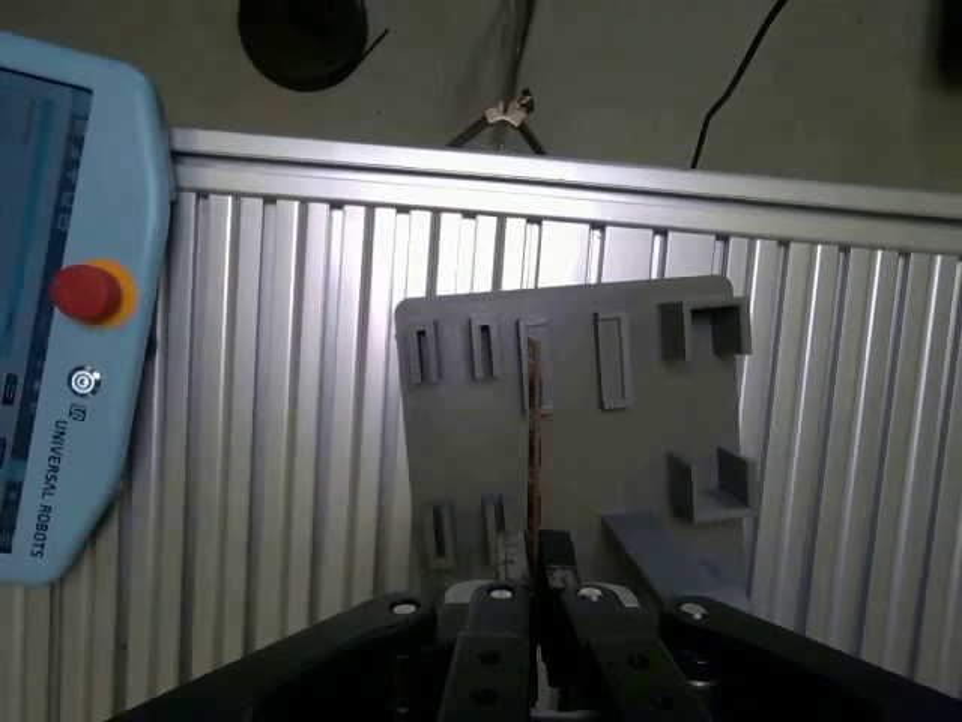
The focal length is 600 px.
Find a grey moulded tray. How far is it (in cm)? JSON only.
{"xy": [639, 357], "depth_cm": 36.1}
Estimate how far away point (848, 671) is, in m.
0.084
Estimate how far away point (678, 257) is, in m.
0.365
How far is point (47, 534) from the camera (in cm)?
32.6
